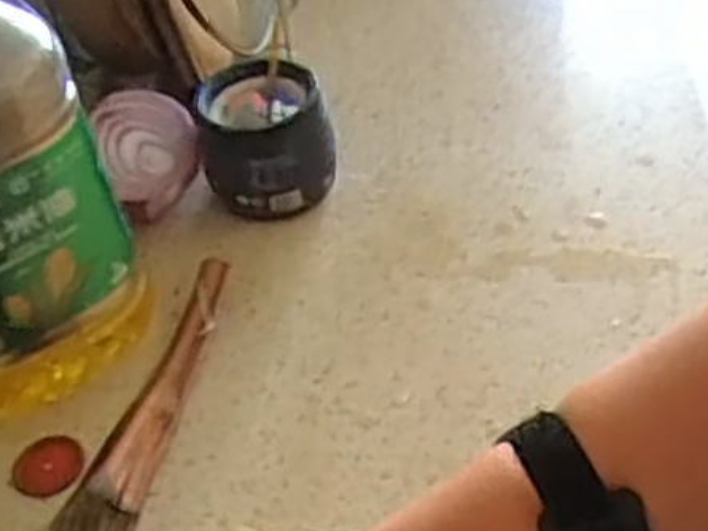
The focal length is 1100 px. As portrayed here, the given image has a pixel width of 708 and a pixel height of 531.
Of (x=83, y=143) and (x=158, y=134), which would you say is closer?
(x=83, y=143)

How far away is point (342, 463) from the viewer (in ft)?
2.260

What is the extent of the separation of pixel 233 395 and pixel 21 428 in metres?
0.143

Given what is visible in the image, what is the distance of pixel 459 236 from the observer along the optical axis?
0.829 meters

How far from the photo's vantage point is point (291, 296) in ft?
2.655

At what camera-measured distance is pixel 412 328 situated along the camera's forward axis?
0.760m

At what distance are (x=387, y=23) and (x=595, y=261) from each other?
0.391 m

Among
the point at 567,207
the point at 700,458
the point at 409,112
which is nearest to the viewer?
the point at 700,458

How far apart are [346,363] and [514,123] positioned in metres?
0.288

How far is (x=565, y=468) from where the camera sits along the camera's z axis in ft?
1.218

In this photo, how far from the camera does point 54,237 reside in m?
0.678

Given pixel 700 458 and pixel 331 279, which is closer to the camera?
pixel 700 458

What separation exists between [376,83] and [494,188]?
7.12 inches

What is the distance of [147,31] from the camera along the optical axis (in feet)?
2.828

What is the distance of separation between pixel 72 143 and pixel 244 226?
0.219m

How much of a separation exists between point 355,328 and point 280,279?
8.0cm

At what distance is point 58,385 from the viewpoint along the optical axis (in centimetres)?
77.2

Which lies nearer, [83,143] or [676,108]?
[83,143]

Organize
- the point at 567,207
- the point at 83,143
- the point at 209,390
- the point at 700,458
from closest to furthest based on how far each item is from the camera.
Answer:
the point at 700,458, the point at 83,143, the point at 209,390, the point at 567,207

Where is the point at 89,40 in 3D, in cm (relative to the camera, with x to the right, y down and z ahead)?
(-21.4, -18.2, 88.7)

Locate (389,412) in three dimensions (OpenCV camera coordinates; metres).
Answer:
(0.023, 0.095, 0.708)

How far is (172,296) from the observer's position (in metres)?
0.812

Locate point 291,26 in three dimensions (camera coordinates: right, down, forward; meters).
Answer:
(-0.062, -0.240, 1.093)
